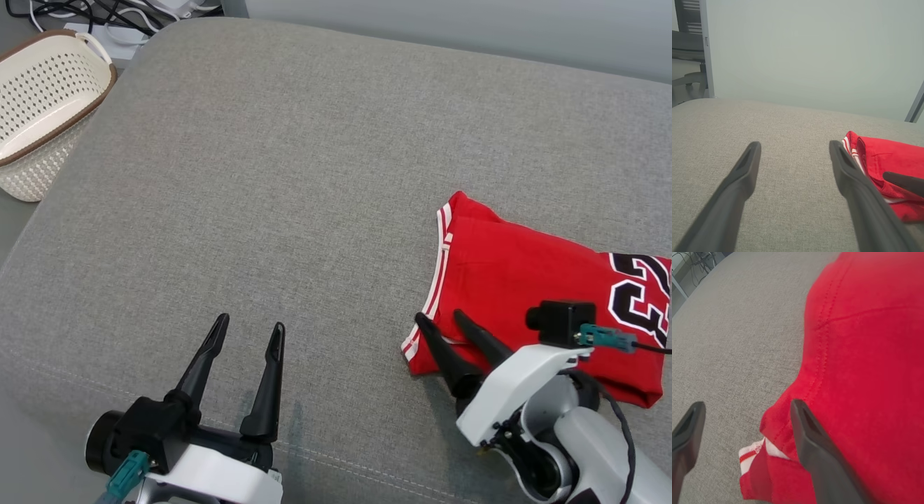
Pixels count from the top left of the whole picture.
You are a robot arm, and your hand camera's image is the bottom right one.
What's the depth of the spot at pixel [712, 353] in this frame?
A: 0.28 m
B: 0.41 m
A
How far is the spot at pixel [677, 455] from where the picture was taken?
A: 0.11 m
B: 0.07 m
B
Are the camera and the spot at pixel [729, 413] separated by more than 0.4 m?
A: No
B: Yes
A
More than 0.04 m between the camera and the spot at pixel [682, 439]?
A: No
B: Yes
B
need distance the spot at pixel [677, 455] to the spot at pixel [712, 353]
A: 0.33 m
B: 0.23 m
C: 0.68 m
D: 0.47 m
B
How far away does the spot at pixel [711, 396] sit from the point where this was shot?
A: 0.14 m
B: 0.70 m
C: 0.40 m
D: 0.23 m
D
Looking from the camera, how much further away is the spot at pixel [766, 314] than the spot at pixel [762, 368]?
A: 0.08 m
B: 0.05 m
B
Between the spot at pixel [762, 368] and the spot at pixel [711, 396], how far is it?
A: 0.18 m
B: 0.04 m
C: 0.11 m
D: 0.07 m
D
